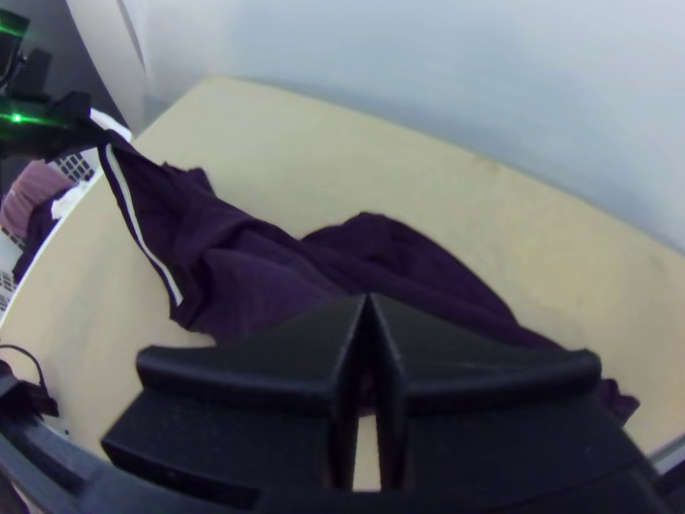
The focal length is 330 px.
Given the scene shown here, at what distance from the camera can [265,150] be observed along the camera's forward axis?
466 mm

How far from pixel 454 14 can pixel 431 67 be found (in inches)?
3.58

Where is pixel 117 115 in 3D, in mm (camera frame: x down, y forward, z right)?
(-632, 1206, -1114)

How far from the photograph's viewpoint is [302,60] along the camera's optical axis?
1.564ft

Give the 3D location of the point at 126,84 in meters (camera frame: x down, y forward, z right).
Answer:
(-0.611, 0.920, -0.842)

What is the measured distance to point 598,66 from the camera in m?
0.245

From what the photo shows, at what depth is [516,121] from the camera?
1.249ft

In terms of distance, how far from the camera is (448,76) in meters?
0.382

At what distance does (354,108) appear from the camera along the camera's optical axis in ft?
1.700

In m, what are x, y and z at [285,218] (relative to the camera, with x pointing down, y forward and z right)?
(-0.047, 0.405, -0.071)

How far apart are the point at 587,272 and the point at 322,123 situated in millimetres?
438

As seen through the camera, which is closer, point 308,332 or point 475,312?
point 308,332

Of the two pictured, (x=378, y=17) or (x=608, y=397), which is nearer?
(x=608, y=397)

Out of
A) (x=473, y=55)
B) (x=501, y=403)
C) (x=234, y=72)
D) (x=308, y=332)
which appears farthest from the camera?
(x=234, y=72)

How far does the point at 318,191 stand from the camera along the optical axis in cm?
42.1

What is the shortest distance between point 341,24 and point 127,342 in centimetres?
51.9

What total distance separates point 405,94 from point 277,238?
29.6 cm

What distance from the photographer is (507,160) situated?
442mm

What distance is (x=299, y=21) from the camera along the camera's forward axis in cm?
40.8

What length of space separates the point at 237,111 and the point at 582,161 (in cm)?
57.1

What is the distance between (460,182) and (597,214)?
21.4 centimetres

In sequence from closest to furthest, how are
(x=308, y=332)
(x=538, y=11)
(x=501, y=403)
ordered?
1. (x=501, y=403)
2. (x=308, y=332)
3. (x=538, y=11)

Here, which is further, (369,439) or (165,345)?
(165,345)
